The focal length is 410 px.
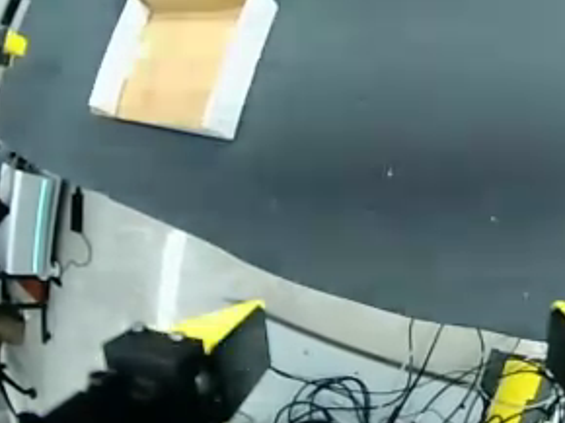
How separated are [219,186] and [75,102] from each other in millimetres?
312

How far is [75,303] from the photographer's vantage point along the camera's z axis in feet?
5.58

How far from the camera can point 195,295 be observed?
1.34 m

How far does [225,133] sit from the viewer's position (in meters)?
0.37

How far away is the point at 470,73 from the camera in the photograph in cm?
28.3

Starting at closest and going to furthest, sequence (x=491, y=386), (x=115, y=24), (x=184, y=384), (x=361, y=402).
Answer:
(x=184, y=384)
(x=115, y=24)
(x=491, y=386)
(x=361, y=402)

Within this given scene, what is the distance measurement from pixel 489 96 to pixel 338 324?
2.932 feet

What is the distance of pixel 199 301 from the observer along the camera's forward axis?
1.33m

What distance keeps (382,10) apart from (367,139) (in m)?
0.12

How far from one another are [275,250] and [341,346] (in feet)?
2.55

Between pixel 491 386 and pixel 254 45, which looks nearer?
pixel 254 45

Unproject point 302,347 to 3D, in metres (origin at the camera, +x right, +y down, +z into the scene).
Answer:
(0.038, 0.362, 1.050)

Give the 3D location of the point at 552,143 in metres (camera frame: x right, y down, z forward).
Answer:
(0.197, -0.047, 0.251)

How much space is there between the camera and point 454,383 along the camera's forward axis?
2.897ft

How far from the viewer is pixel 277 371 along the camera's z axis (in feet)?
3.52

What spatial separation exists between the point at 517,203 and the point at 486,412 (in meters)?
0.84

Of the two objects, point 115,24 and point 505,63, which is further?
point 115,24

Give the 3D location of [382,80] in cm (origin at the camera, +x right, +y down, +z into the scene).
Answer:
(8.1, -10.7, 31.7)

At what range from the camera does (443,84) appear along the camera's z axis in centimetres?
29.3

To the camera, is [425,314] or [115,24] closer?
[425,314]

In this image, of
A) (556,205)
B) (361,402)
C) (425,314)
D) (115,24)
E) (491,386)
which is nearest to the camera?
(556,205)

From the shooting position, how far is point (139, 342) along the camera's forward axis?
0.09 metres

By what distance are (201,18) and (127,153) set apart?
17.3 cm
